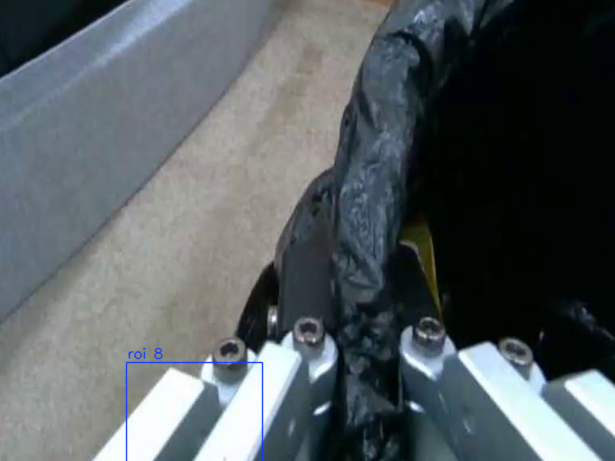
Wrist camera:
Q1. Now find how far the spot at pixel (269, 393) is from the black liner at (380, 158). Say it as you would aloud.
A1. six centimetres

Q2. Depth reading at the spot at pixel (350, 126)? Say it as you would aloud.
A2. twelve centimetres

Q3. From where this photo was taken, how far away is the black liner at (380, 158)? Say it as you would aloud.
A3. eleven centimetres

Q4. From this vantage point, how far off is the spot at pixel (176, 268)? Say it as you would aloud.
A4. fifty-two centimetres

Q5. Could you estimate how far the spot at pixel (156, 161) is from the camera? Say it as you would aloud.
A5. fifty-nine centimetres

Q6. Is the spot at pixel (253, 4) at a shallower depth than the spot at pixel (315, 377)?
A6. no

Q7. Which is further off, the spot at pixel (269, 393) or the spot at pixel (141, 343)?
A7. the spot at pixel (141, 343)

